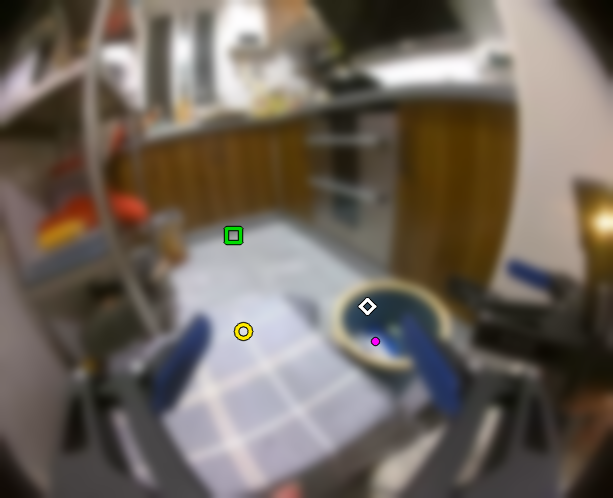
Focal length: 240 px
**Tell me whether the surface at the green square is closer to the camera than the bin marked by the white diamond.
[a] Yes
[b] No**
b

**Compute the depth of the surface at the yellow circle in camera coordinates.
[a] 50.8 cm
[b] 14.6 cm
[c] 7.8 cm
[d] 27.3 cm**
a

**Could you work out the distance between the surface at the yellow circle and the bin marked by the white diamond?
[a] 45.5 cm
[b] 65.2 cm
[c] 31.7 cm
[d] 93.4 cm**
c

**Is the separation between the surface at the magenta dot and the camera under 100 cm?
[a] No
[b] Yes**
b

